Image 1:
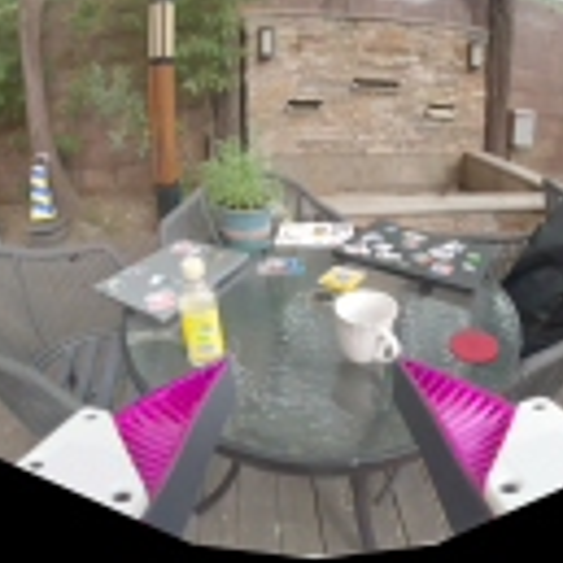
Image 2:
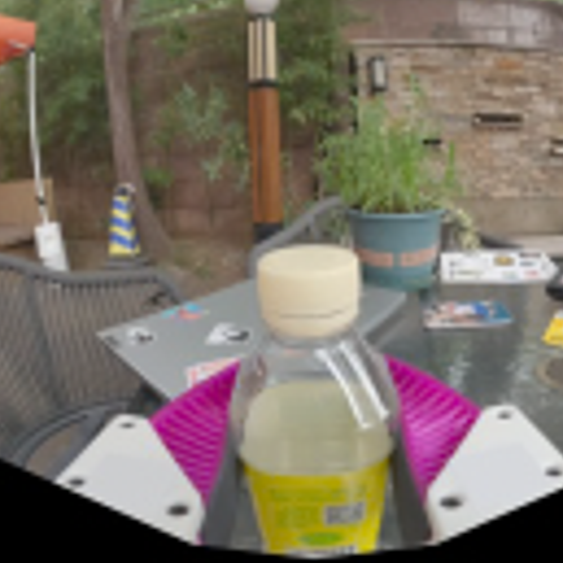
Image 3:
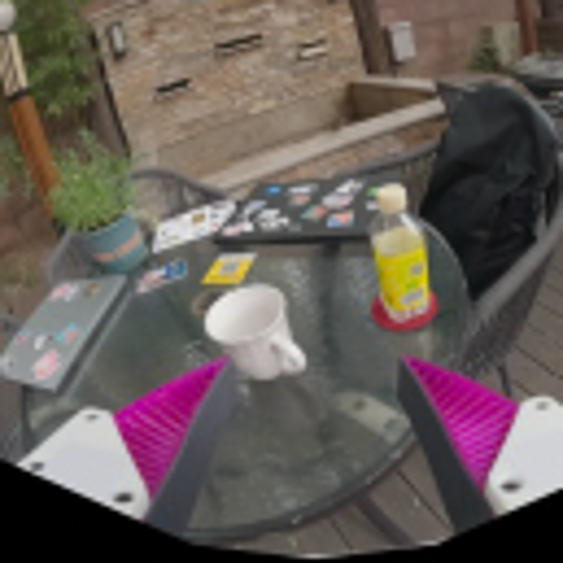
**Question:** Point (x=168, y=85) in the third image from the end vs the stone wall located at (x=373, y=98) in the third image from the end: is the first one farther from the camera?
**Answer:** no

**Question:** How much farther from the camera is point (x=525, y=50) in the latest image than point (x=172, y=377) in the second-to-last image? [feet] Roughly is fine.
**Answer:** 10ft

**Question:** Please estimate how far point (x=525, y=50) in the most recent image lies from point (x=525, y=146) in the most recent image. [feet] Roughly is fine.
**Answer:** 15ft

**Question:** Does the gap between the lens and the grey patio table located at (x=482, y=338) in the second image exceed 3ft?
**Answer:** no

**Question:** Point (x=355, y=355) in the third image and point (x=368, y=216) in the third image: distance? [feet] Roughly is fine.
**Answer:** 1ft

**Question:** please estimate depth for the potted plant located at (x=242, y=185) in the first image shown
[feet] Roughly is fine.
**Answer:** 3ft

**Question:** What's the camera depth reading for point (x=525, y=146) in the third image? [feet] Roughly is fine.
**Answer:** 2ft

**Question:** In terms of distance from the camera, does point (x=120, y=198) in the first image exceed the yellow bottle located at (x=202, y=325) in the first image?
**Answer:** yes

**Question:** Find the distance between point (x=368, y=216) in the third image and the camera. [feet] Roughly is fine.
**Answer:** 2ft

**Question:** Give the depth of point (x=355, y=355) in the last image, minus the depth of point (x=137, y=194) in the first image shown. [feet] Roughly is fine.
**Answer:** -9ft

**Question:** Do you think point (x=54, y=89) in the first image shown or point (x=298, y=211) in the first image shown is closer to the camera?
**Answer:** point (x=298, y=211) in the first image shown

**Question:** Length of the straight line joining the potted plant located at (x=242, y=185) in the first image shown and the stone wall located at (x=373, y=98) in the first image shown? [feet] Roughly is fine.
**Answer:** 10ft

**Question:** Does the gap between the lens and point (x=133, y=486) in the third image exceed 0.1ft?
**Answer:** yes

